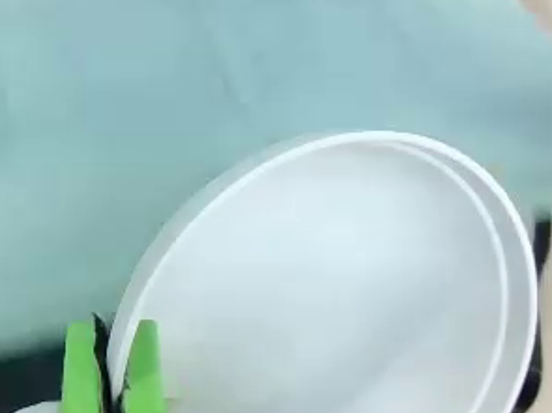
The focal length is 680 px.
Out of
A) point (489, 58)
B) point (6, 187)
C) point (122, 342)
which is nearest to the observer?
point (122, 342)

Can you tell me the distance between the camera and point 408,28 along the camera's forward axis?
420 millimetres

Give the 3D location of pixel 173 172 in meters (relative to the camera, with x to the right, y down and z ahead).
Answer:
(-0.054, -0.018, 0.353)

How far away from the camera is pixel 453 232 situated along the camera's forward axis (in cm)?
18.1

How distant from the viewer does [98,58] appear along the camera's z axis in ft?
1.177

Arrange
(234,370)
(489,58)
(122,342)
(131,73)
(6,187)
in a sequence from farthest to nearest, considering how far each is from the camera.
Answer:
(489,58)
(131,73)
(6,187)
(234,370)
(122,342)

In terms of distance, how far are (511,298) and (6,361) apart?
27.6cm

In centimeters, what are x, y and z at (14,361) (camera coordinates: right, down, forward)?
(-14.2, 8.8, 34.9)

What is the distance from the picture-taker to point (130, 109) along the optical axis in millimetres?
358

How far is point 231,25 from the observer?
387 mm

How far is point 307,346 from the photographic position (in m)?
0.182

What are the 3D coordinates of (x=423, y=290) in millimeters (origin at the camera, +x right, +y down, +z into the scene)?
(42, 23, 186)

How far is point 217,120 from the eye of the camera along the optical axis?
1.212ft

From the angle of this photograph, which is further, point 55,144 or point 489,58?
point 489,58

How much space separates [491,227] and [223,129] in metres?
0.214

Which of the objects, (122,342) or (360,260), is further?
(360,260)

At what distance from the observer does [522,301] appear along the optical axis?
18.4 cm

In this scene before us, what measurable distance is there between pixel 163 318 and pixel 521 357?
103 mm

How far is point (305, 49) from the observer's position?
0.397 metres

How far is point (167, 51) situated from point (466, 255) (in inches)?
9.56

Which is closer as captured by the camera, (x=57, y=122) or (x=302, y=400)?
(x=302, y=400)

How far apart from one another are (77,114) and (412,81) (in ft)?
0.659
